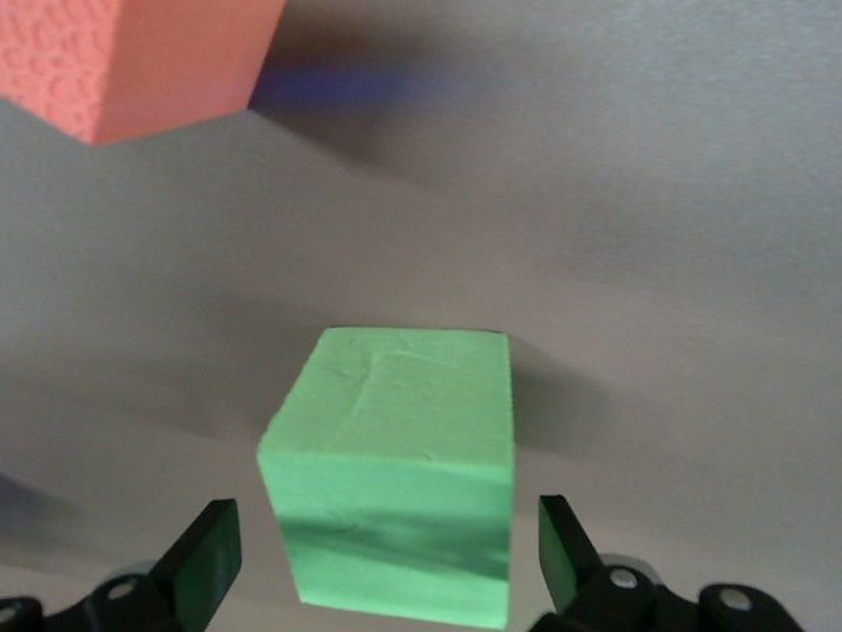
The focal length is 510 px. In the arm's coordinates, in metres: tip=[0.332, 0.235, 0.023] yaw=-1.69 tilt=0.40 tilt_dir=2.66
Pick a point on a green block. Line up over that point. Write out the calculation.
Green block: pixel (387, 448)
Spot straight below the gripper: (390, 503)
Offset right in the picture ~ 0.006 m
Offset up in the picture ~ 0.049 m
Picture right, in the arm's axes = (cos(yaw), sin(yaw)) = (cos(-1.69), sin(-1.69)) = (-0.119, -0.993)
Picture up, in the arm's axes = (-sin(yaw), cos(yaw)) = (0.993, -0.119)
Move = offset right * picture right + offset up * picture up = 0.006 * (-0.119, -0.993) + 0.049 * (0.993, -0.119) = (0.048, -0.012) m
Goal = tip + move = (0.332, 0.235) + (0.048, -0.012) = (0.380, 0.223) m
Length of the move = sqrt(0.048**2 + (-0.012)**2) = 0.049 m
Lined up to begin with (within 0.02 m)? 0.049 >= 0.02, so no
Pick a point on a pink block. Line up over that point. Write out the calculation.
Pink block: pixel (109, 71)
Spot straight below the gripper: (390, 503)
Offset right in the picture ~ -0.034 m
Offset up in the picture ~ 0.127 m
Picture right, in the arm's axes = (cos(yaw), sin(yaw)) = (cos(-1.69), sin(-1.69)) = (-0.119, -0.993)
Picture up, in the arm's axes = (-sin(yaw), cos(yaw)) = (0.993, -0.119)
Move = offset right * picture right + offset up * picture up = -0.034 * (-0.119, -0.993) + 0.127 * (0.993, -0.119) = (0.130, 0.019) m
Goal = tip + move = (0.332, 0.235) + (0.130, 0.019) = (0.462, 0.254) m
Length of the move = sqrt(0.130**2 + 0.019**2) = 0.131 m
Lined up to begin with (within 0.02 m)? 0.131 >= 0.02, so no
